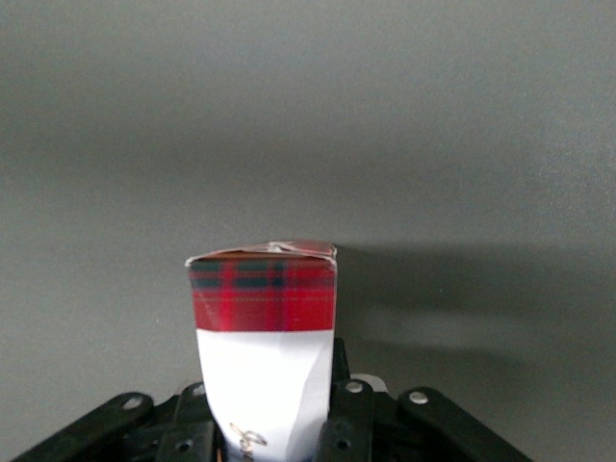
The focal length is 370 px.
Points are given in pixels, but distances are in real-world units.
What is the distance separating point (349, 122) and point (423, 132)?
38 millimetres

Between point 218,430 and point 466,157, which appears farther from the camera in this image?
point 466,157

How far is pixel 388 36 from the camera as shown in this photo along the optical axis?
7.53 inches

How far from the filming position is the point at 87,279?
20.4 cm

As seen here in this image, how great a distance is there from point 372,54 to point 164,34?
113 millimetres

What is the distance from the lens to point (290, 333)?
3.60 inches

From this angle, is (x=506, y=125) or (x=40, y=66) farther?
(x=40, y=66)

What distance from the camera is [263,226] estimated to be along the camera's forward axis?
196 millimetres

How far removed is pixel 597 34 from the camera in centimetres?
18.3

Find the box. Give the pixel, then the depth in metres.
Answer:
(265,332), 0.091 metres

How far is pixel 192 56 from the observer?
20.0 cm

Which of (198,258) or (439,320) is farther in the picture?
(439,320)

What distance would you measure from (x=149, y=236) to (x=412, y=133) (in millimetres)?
149

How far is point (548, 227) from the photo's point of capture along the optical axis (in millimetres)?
185

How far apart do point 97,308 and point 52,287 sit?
29 mm

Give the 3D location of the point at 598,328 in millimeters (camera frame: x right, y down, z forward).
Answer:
(141, 46, 183)

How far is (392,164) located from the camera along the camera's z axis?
19.1cm

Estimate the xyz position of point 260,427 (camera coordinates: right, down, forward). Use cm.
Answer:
(-1.2, 4.8, 9.2)
